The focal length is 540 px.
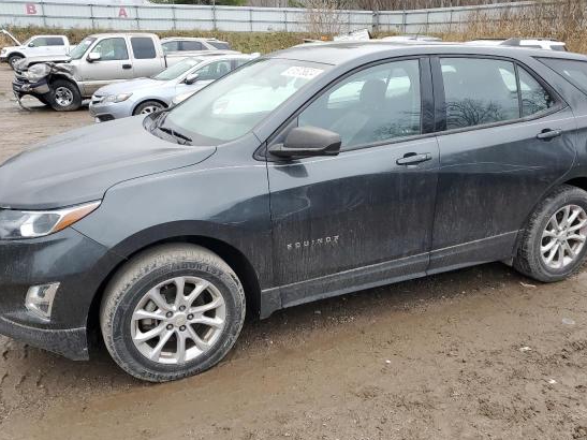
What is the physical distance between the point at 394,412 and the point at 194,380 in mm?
1081

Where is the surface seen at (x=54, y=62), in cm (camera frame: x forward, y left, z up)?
(1352, 596, 392)

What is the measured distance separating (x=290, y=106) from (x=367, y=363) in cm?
153

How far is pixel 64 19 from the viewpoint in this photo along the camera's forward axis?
108 ft

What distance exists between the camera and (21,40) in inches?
1238

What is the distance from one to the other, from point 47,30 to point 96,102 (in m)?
25.3

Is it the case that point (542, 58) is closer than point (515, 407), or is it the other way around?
point (515, 407)

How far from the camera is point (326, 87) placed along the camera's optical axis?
3.13 m

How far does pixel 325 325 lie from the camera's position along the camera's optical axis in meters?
3.48

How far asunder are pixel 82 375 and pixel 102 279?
705 millimetres

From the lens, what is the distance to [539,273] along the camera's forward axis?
13.0ft

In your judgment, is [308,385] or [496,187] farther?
[496,187]

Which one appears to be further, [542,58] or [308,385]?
[542,58]

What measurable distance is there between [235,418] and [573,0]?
2565 centimetres

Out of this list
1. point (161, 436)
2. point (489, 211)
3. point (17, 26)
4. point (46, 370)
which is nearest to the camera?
point (161, 436)

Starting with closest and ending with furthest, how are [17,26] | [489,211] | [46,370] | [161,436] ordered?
1. [161,436]
2. [46,370]
3. [489,211]
4. [17,26]

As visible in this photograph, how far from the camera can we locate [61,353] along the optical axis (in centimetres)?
274

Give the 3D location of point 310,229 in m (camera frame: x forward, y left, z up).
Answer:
(3.03, -0.10, -0.05)

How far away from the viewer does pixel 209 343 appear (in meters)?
2.96

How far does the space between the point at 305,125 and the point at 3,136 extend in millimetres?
9085

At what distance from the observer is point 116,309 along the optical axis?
2690 mm

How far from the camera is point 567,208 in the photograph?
393 centimetres

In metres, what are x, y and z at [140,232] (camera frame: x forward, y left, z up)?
(2.64, 0.75, -0.06)
